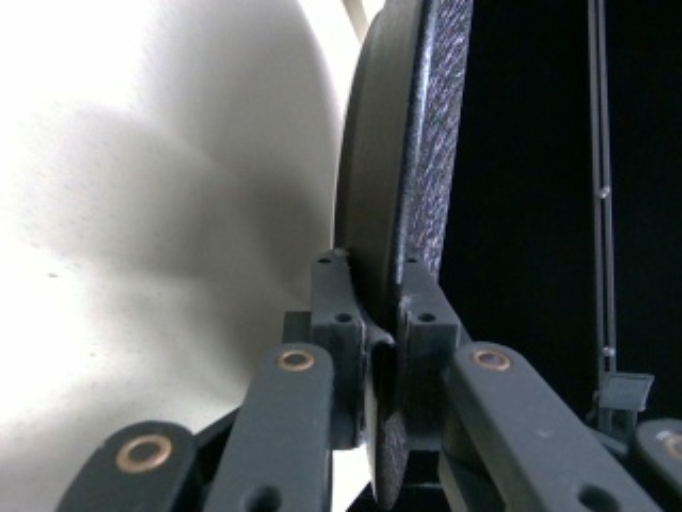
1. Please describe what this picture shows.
A dark grey robotic gripper is closed around the edge of a dark, curved object, with a pale, shadowed surface on the left and a black area on the right.
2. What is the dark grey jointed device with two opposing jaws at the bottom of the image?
A robotic gripper
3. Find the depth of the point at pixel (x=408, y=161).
3.4 inches.
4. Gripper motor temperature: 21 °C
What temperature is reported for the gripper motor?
The reported gripper motor temperature is 21 °C.
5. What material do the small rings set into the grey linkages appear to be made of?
Copper-coloured metal, possibly brass or bronze
